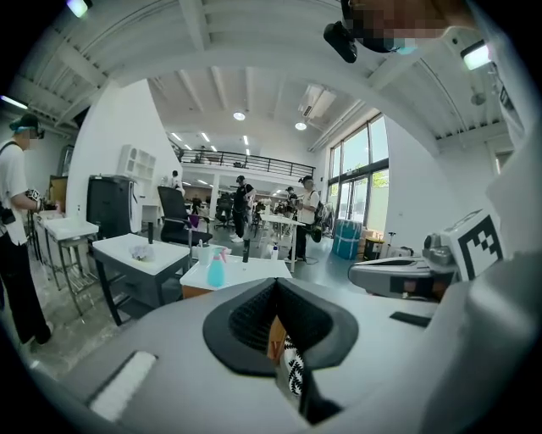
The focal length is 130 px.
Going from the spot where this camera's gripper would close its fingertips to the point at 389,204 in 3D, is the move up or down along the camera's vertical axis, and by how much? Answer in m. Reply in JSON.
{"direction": "up", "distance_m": 0.291}

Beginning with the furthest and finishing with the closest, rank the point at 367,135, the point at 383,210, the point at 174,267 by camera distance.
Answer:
1. the point at 367,135
2. the point at 383,210
3. the point at 174,267

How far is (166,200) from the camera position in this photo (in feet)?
3.81

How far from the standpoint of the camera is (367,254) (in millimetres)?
2565

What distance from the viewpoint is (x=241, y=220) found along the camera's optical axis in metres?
2.83

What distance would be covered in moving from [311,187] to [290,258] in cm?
130.6

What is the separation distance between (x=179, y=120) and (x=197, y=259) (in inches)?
280.27

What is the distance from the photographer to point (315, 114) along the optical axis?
409.1 cm

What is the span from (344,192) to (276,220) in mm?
4091

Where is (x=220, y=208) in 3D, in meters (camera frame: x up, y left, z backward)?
(0.180, 1.481, -3.534)

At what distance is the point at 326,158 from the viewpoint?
5263 mm

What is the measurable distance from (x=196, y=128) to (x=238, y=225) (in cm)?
579.7

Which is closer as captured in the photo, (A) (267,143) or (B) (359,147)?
(B) (359,147)

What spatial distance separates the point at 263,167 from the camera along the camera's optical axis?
19.630ft

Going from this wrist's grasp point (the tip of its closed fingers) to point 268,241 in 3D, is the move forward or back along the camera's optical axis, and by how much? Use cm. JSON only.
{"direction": "forward", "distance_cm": 156.5}

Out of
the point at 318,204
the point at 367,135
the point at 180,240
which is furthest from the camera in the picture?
the point at 367,135

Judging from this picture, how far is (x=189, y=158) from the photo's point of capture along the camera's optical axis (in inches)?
219.91

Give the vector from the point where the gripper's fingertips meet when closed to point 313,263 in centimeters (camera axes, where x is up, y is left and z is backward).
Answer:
(-83.9, -76.7, -211.2)

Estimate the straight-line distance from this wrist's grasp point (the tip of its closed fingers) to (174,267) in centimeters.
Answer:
89.2

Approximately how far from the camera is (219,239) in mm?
2740

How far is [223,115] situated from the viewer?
5021 mm

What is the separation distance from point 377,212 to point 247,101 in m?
6.36

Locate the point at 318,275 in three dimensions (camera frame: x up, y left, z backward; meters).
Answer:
(-0.918, -0.704, -1.787)

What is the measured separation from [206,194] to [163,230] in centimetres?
566.4

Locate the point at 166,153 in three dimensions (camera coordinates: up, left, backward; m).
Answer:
(1.838, 3.156, -2.960)

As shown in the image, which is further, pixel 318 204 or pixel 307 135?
pixel 307 135
